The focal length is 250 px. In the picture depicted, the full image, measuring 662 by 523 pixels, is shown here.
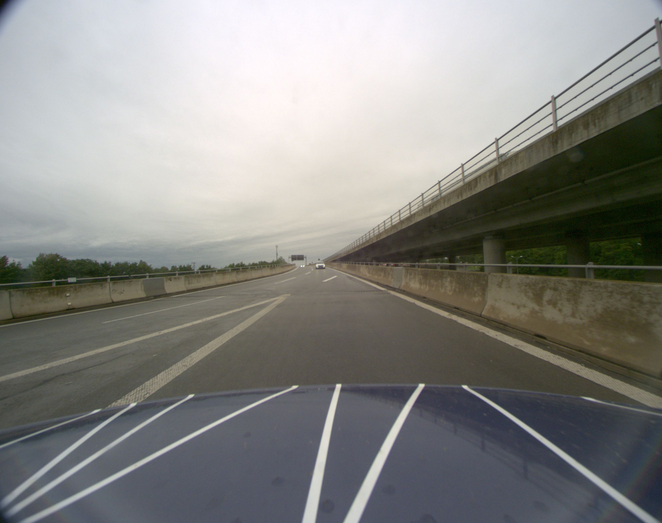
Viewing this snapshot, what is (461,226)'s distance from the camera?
17.1 m

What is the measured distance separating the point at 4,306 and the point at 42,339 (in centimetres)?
425

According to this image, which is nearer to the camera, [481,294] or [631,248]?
[481,294]

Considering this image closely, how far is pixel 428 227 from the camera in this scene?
738 inches

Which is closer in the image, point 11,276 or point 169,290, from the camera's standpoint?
point 169,290

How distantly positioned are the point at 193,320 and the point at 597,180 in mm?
13661

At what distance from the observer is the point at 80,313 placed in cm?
1068

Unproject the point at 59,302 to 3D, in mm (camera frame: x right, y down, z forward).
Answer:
(-10834, 1641, 10233)

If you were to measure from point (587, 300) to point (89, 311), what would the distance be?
1608cm

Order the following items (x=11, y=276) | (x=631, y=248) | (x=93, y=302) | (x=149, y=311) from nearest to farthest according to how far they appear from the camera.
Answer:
(x=149, y=311) → (x=93, y=302) → (x=631, y=248) → (x=11, y=276)

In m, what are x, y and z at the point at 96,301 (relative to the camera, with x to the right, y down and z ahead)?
(-10.48, 1.78, 11.38)

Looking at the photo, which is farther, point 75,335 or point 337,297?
point 337,297

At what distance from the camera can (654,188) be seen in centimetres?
728

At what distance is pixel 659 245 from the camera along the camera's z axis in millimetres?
18029

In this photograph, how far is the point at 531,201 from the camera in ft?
32.5

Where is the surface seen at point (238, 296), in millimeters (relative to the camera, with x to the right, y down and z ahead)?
(-4944, 1910, 13399)

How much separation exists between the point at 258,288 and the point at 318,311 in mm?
9710

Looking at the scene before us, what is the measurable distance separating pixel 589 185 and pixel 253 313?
12.0 meters

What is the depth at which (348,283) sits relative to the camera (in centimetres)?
1726

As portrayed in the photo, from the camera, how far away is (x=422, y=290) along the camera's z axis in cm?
891

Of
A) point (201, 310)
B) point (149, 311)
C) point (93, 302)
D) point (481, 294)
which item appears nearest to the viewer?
point (481, 294)

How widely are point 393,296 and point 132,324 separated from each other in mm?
9461

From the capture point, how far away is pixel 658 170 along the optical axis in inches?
278
